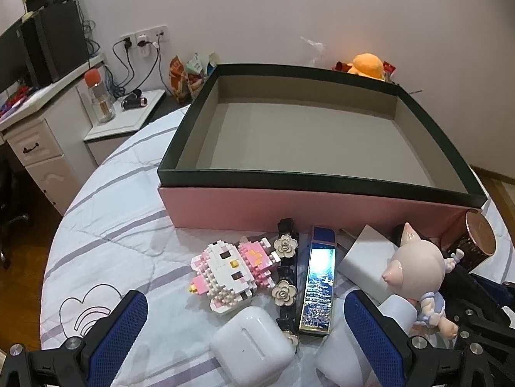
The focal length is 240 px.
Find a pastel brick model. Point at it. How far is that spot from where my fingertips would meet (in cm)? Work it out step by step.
Where the fingertips would meet: at (243, 285), depth: about 13.1 cm
Pastel brick model: at (229, 273), depth: about 14.3 cm
Ahead = object depth - fingertip depth = 14.3 - 13.1 = 1.2 cm
Right of the fingertips: about -0.9 cm
Down from the fingertips: about -0.4 cm
Distance = sqrt(ahead^2 + right^2 + down^2) = sqrt(1.2^2 + (-0.9)^2 + (-0.4)^2) = 1.6 cm
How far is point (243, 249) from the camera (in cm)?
15.9
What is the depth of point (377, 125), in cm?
28.1
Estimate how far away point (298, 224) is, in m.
0.176
